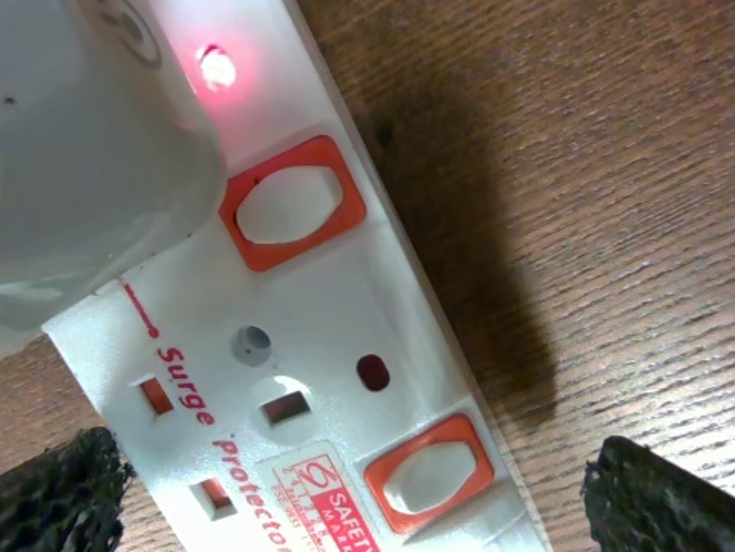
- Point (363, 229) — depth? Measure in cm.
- 8.2 cm
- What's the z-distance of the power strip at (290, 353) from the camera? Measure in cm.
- 8.4 cm
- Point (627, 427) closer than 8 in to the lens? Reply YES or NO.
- YES
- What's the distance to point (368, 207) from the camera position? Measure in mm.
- 82 mm
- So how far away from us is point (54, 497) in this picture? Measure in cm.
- 7.5 cm
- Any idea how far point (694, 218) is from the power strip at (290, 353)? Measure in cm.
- 8.1 cm
